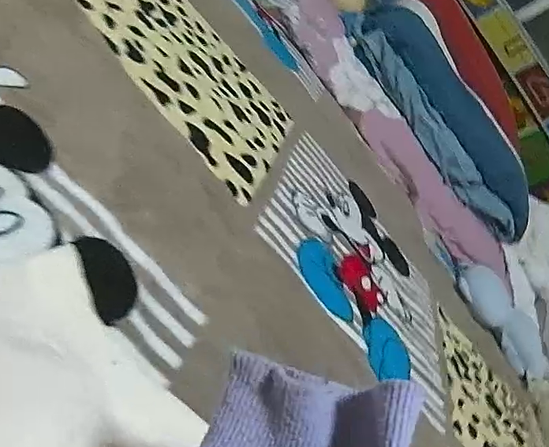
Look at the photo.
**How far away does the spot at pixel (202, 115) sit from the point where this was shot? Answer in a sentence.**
Its depth is about 58.8 centimetres.

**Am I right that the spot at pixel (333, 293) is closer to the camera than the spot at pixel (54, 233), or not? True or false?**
false

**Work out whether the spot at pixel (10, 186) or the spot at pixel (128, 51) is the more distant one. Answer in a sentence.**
The spot at pixel (128, 51) is farther.

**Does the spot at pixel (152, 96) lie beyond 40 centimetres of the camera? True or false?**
true

